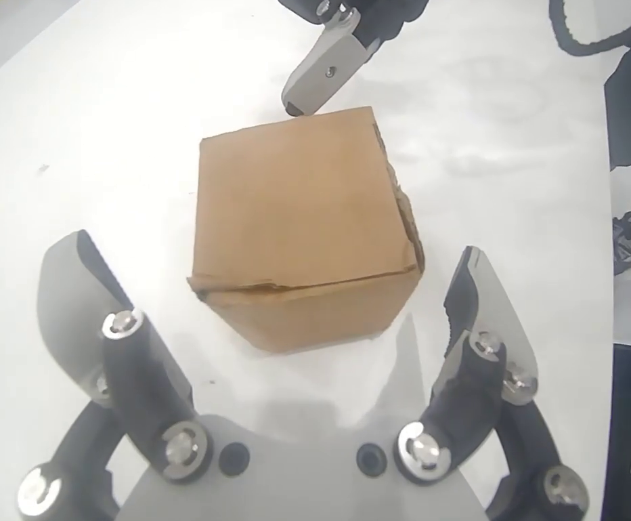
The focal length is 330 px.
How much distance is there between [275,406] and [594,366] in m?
0.169

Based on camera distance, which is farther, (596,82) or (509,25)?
(509,25)

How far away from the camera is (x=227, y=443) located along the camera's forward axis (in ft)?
0.205

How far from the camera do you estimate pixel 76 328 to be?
0.263 ft

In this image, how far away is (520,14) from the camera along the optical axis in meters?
0.294

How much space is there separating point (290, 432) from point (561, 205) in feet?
0.710

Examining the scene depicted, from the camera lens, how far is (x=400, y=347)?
180 millimetres

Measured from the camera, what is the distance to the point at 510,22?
28.9cm

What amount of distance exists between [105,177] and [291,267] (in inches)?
8.71

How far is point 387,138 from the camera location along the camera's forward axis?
9.43 inches

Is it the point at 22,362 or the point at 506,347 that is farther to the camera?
the point at 22,362

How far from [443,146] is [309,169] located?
6.11 inches

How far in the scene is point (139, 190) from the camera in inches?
9.35

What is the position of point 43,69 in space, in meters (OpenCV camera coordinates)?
(-0.296, -0.206, 0.312)

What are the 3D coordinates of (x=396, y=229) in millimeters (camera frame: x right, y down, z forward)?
(27, -11, 109)

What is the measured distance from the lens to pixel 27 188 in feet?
0.811

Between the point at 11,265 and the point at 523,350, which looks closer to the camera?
the point at 523,350

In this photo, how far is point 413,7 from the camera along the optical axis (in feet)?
0.430

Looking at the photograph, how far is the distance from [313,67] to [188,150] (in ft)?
0.471

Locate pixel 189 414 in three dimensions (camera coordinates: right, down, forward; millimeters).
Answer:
(-28, 34, 72)

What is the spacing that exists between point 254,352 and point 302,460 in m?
0.128

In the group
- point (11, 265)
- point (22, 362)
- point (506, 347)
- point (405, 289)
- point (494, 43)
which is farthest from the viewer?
point (494, 43)

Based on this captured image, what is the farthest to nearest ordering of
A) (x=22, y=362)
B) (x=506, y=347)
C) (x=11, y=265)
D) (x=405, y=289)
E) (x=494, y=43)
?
(x=494, y=43), (x=11, y=265), (x=22, y=362), (x=405, y=289), (x=506, y=347)
